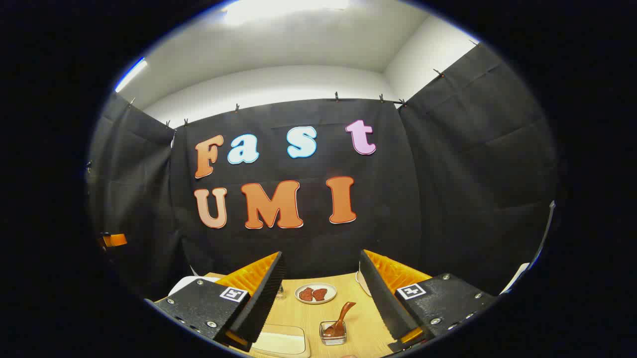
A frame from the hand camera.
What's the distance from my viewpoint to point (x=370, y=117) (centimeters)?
Somewhere near 102 cm.

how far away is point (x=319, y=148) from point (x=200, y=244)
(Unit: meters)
Estimated: 1.19 m.

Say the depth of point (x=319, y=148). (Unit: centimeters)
97 cm, roughly.

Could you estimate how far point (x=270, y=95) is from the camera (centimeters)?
I'd estimate 137 cm.

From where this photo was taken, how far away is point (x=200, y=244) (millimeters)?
About 863 mm from the camera.

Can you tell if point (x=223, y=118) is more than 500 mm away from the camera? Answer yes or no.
yes

